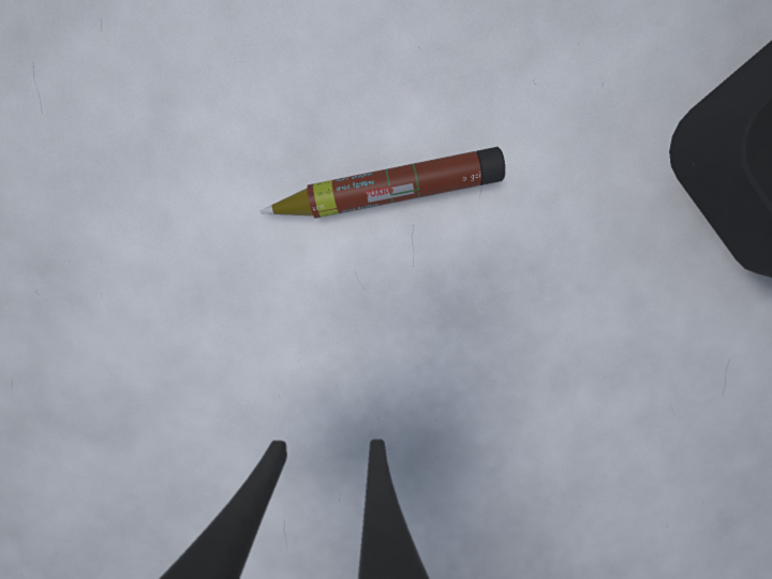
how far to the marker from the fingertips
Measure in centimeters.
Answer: 14.2
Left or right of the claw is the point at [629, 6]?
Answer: right
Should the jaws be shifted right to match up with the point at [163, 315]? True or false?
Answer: False
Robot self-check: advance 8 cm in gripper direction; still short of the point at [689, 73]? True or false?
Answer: True
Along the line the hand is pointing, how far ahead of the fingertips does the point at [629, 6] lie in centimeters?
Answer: 14.2
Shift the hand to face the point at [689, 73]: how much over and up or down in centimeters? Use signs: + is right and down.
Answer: [17.2, -12.9]
